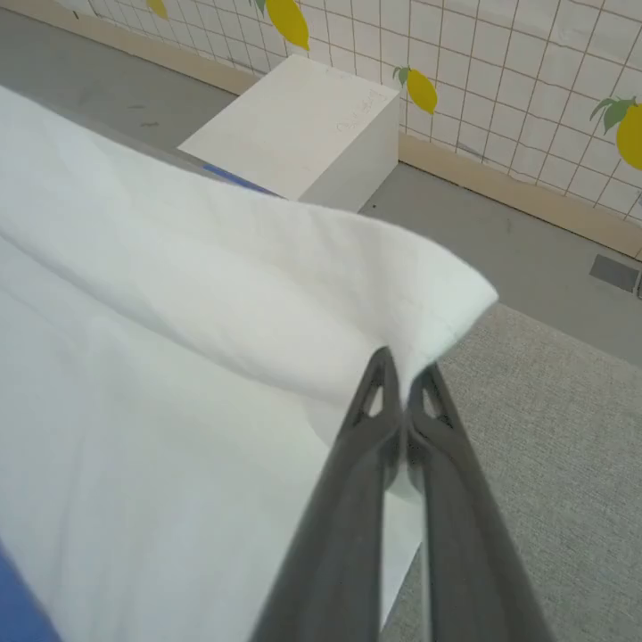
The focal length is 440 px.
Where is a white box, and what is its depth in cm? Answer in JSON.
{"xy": [295, 125], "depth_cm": 68.5}
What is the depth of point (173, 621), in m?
0.168
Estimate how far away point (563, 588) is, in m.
0.180
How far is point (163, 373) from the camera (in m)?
0.219
